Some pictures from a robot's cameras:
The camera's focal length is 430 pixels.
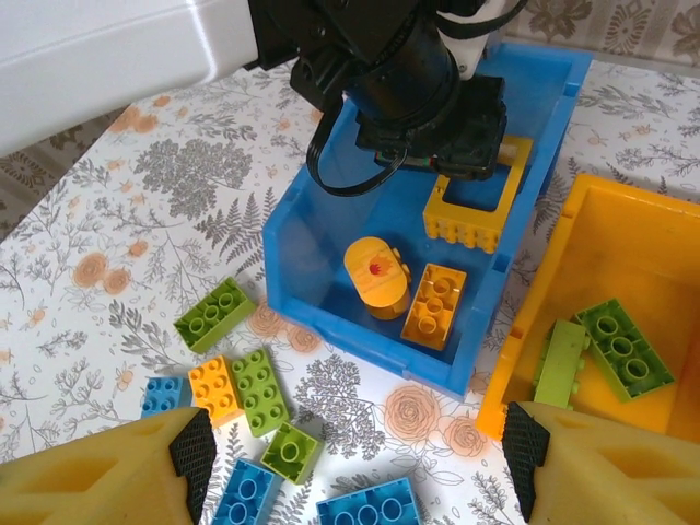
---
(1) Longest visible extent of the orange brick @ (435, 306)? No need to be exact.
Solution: 64 mm.
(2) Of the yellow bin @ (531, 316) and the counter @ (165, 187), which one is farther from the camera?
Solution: The counter.
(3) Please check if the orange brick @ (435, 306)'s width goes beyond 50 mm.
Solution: No.
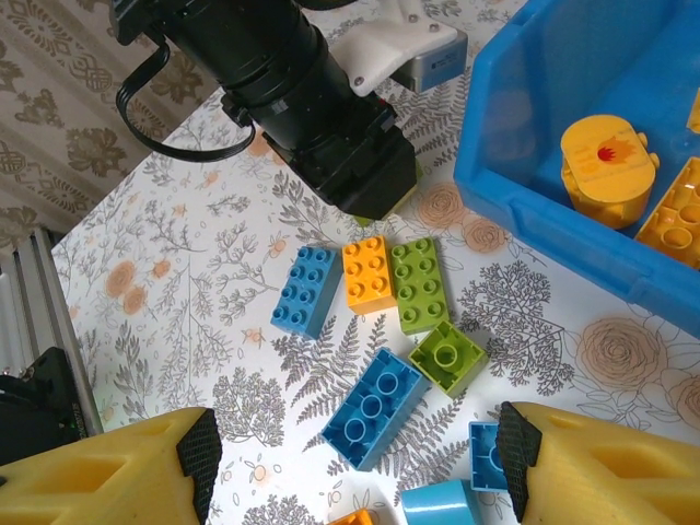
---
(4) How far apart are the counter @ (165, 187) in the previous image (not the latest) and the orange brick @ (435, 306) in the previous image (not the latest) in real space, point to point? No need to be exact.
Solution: 333 mm.
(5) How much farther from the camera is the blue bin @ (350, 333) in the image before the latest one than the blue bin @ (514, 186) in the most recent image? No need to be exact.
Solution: 61 mm.
